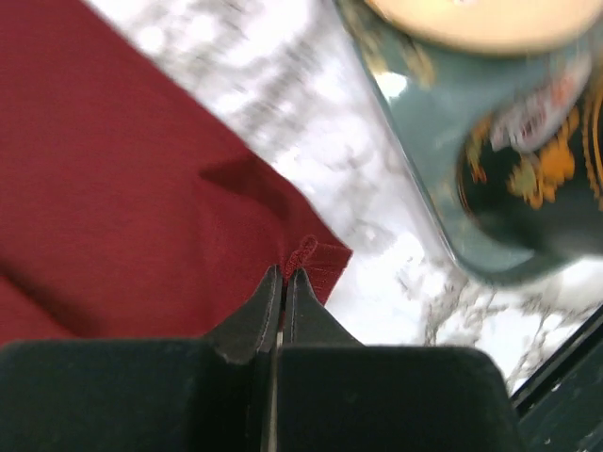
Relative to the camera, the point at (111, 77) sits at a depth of 22.5 centimetres.
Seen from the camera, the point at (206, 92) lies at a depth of 23.5 centimetres.
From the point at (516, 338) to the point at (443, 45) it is 20.6 centimetres.
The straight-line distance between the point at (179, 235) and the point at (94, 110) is 9.3 centimetres.
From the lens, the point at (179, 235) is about 22.8 centimetres away.
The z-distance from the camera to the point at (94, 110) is 22.4 centimetres.
